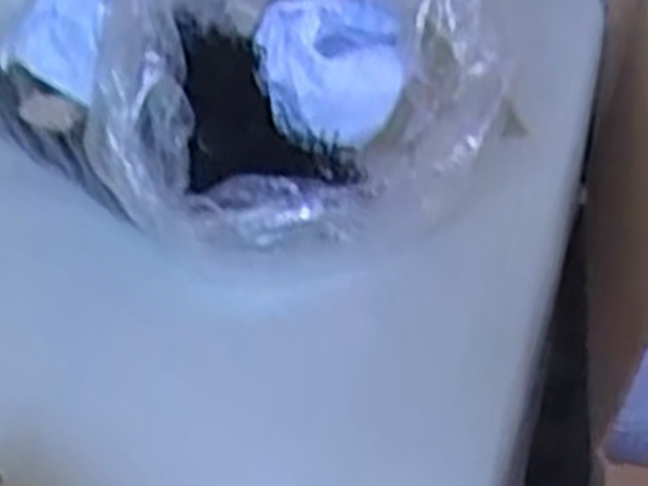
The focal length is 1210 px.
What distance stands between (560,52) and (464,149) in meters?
0.33

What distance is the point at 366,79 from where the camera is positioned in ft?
1.84

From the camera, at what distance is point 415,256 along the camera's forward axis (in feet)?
1.70

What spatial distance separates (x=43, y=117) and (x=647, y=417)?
1.280ft

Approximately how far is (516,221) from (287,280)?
115mm

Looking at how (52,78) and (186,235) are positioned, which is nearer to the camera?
(186,235)

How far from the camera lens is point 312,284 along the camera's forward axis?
1.700ft

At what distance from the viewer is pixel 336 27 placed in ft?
1.93

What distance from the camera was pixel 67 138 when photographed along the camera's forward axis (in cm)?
58.6

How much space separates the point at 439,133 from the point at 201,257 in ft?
0.38

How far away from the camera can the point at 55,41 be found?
1.954 ft

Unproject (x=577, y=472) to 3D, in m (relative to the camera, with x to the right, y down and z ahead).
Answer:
(0.173, 0.156, 0.836)

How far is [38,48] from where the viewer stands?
59.5cm

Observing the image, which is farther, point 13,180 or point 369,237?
point 13,180

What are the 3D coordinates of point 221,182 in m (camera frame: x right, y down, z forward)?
(-0.045, -0.027, 0.535)

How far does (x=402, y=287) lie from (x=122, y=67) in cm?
15.3

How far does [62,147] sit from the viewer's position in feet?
1.95

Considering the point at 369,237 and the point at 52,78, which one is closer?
the point at 369,237

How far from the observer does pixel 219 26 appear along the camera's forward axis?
63.2 cm

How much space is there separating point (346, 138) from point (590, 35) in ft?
1.00

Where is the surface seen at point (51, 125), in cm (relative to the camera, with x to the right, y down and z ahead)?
(-13.5, -5.8, 59.4)
